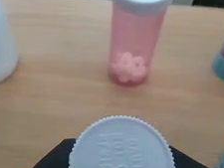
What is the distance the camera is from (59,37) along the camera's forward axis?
196mm

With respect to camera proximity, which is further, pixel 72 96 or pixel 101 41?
pixel 101 41

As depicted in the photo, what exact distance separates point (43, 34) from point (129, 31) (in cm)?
7.3

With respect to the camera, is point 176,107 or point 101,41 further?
point 101,41

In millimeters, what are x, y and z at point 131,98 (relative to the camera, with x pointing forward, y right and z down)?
(175, 10, 8)

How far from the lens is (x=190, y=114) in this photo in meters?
0.172

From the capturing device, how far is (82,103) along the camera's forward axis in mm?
171

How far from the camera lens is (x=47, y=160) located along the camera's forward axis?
86 millimetres

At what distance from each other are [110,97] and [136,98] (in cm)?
1.4

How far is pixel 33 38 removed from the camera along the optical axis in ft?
0.636

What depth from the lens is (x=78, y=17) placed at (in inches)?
8.08

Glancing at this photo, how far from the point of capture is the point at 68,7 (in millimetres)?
210

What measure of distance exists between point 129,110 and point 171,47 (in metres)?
0.051

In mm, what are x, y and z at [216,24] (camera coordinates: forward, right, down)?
(208, 64, -37)

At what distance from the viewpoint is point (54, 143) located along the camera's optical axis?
158 millimetres

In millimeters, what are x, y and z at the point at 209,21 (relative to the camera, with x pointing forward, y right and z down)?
(209, 60, -39)

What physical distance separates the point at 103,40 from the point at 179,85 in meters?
0.053

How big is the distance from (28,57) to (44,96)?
0.029 m

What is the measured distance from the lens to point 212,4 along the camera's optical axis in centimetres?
26.9
